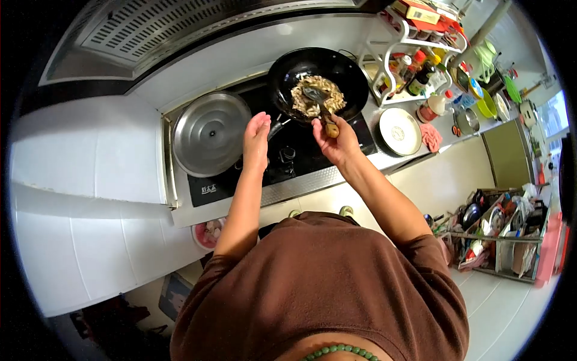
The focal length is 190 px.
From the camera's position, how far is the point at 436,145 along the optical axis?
24.50 inches

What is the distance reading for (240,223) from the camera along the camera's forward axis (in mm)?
369

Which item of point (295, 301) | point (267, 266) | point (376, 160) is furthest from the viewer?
point (376, 160)

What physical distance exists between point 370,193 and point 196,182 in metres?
0.60

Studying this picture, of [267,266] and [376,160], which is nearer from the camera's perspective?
[267,266]

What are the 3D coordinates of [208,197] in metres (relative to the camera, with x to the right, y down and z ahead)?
(-0.321, 0.067, 0.652)

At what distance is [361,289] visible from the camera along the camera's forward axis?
186 mm

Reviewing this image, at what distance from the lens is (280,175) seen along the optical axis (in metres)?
0.65

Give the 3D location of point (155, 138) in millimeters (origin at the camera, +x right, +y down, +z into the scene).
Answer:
(-580, -175, 609)

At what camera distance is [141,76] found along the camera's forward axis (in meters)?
0.35

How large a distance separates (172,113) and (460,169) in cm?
338.2

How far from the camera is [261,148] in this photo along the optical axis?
382 millimetres

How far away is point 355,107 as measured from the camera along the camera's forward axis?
563mm

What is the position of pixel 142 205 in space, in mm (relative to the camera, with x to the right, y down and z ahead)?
(-927, 160, 855)

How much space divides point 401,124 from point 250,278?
0.75 meters

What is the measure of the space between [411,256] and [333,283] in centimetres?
15.1

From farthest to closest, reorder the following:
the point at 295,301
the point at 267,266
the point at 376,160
the point at 376,160 → the point at 267,266 → the point at 295,301

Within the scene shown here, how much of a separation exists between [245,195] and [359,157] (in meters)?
0.24

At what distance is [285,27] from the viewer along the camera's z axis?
63.5cm

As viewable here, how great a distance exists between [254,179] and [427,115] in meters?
0.74

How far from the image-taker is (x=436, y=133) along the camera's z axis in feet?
2.08

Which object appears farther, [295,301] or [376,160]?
[376,160]
